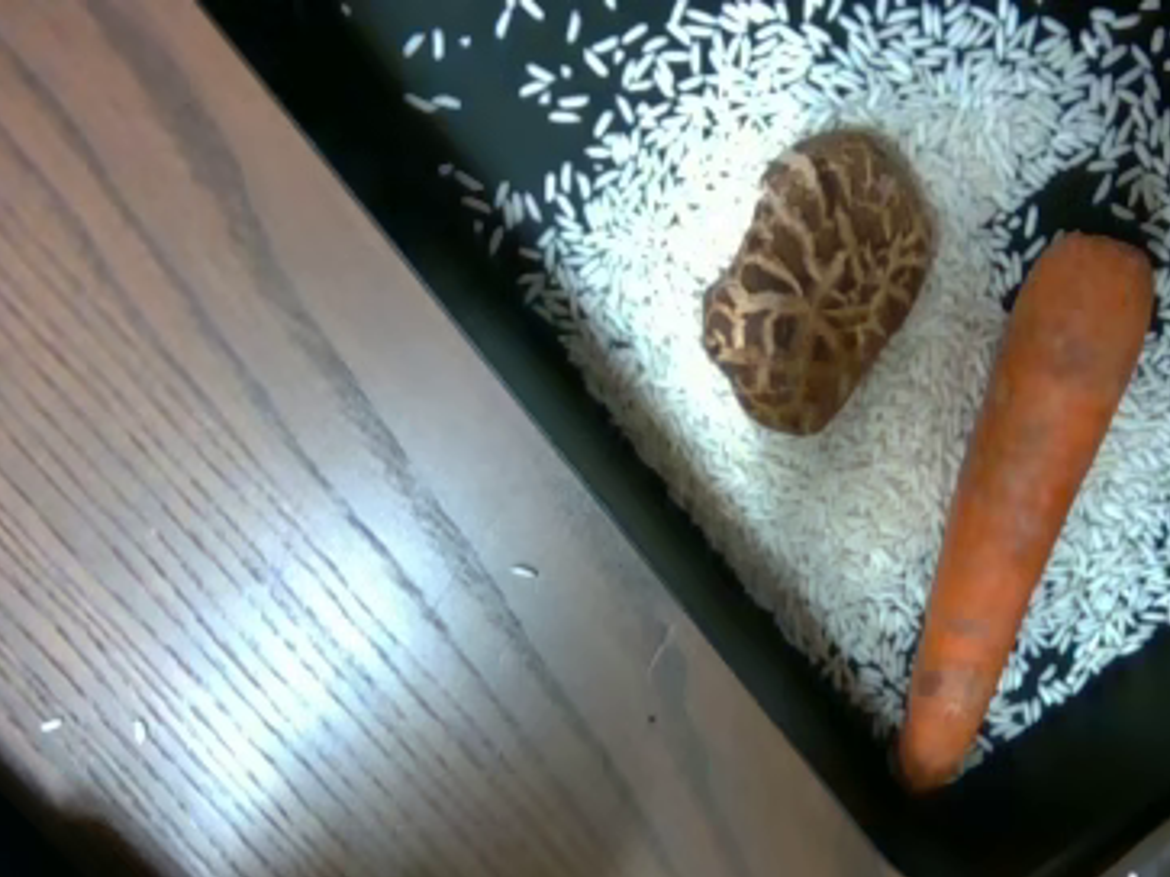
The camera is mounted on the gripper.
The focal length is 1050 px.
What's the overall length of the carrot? About 13.1cm
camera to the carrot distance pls About 21.5cm
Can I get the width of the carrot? About 2.4cm
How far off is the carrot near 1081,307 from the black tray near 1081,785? About 11.1cm
